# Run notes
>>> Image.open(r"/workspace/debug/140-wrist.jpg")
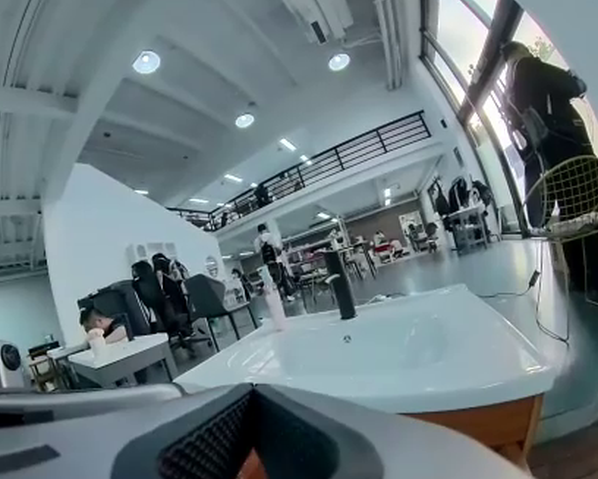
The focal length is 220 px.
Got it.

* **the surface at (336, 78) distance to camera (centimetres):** 603
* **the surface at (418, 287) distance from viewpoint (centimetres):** 243
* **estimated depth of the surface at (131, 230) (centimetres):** 345
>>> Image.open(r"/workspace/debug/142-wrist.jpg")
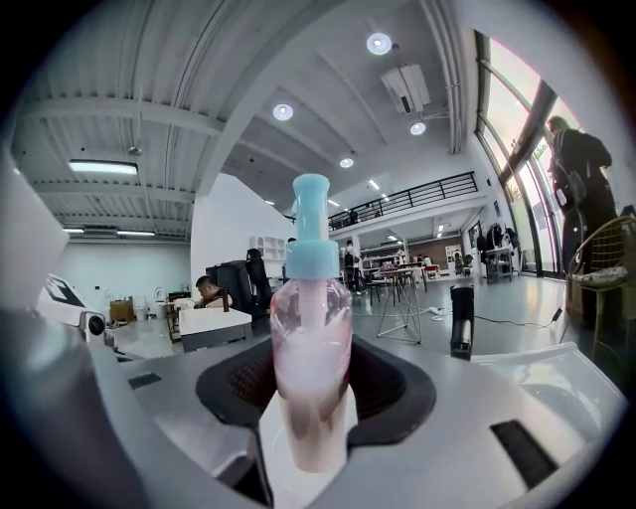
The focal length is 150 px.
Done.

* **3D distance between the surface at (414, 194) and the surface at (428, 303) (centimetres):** 496
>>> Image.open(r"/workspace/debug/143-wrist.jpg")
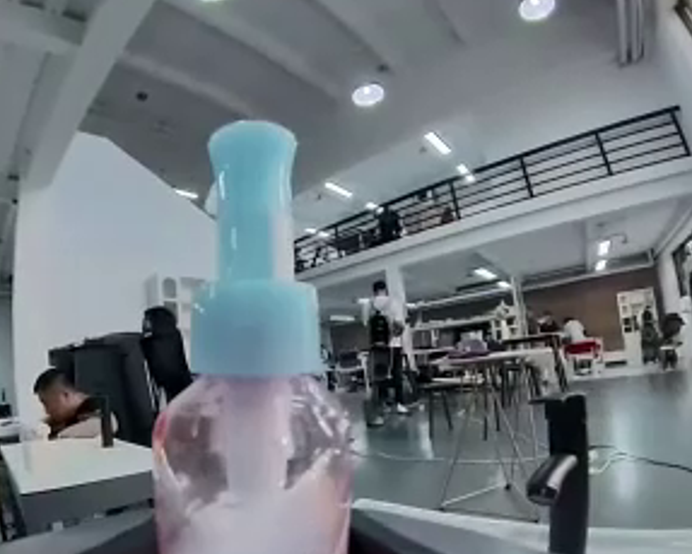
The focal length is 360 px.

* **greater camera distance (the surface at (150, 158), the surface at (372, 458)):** surface at (150, 158)
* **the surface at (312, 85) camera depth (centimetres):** 689
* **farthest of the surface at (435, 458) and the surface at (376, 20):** surface at (376, 20)
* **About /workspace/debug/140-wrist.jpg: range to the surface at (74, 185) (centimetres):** 256
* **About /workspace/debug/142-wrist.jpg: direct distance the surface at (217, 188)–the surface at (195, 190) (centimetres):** 72
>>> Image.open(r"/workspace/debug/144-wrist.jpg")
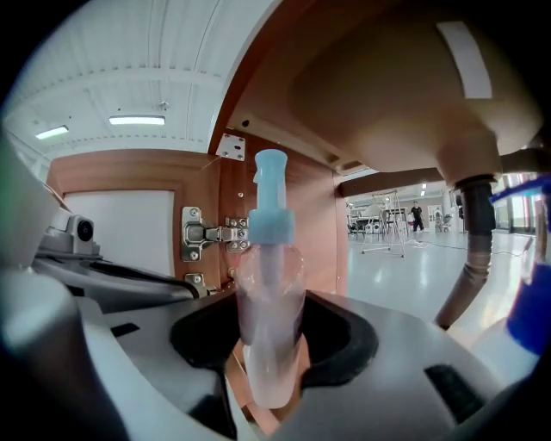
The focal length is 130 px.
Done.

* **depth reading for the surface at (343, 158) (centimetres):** 29
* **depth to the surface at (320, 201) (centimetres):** 30
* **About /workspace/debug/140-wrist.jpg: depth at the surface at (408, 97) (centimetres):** 564
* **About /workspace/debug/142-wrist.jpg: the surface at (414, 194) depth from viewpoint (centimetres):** 509
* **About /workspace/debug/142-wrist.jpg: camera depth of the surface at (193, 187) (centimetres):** 229
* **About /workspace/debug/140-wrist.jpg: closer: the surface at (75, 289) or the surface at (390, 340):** surface at (390, 340)
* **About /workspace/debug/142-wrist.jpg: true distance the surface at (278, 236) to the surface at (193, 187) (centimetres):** 260
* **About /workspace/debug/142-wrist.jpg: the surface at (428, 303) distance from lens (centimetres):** 211
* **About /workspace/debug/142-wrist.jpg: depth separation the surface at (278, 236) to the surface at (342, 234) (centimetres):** 228
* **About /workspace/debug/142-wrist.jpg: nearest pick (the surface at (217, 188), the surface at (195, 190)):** surface at (195, 190)
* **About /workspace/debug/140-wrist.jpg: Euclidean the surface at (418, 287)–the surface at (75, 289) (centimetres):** 425
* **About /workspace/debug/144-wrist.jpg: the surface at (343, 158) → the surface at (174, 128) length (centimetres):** 366
